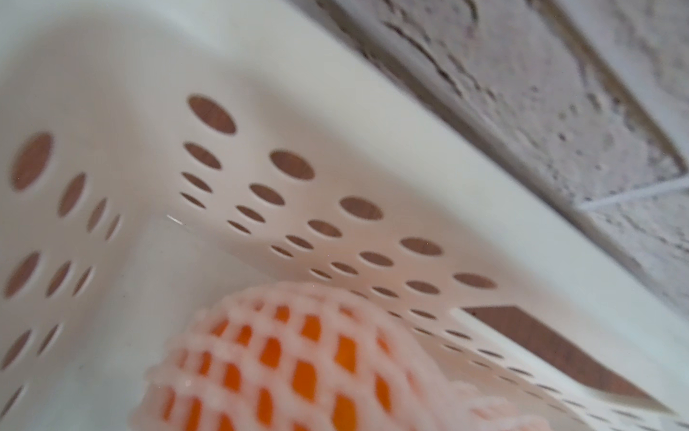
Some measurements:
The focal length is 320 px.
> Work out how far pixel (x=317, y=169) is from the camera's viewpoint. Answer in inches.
2.5
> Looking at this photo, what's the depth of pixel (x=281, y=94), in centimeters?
5.0
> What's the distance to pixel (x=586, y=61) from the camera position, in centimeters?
11.3
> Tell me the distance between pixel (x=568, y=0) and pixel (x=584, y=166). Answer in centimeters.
6.6
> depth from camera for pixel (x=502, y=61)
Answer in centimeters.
12.3
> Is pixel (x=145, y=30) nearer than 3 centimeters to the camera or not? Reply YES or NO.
NO
